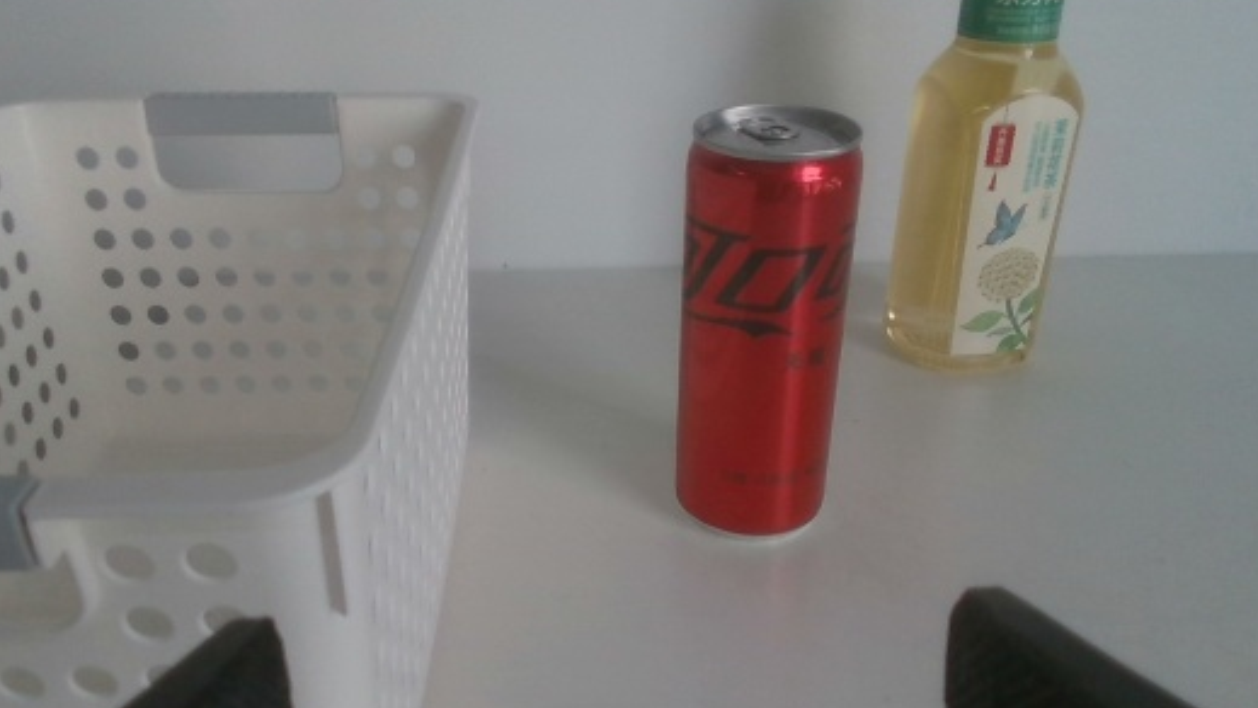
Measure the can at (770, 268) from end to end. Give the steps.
Real size: about 15.0 cm
Opposite edges: (759, 535), (777, 106)
Apparent size = sqrt((777 - 759)^2 + (535 - 106)^2) = 429 px
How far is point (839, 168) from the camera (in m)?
0.33
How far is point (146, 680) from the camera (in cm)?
21.6
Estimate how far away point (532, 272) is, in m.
0.64
